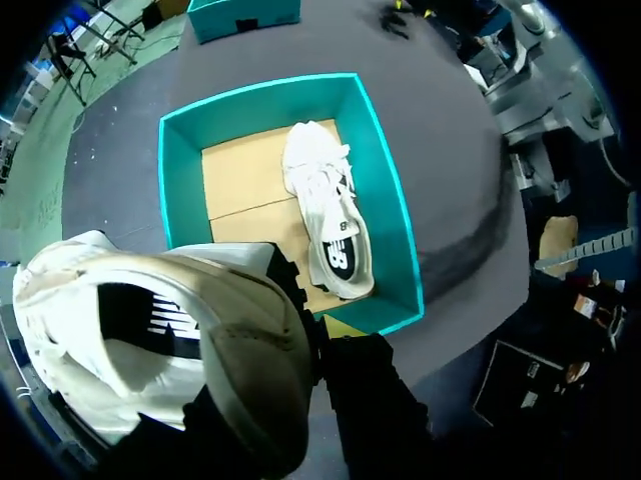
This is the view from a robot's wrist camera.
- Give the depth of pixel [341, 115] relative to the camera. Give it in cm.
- Approximately 34.2 centimetres
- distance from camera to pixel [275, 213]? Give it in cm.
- Approximately 36.6 centimetres
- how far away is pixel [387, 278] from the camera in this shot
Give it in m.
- Approximately 0.326 metres
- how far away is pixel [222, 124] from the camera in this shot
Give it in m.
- Approximately 0.293 metres
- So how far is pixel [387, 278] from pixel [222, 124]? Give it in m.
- Approximately 0.374 metres
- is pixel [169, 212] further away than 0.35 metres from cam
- No
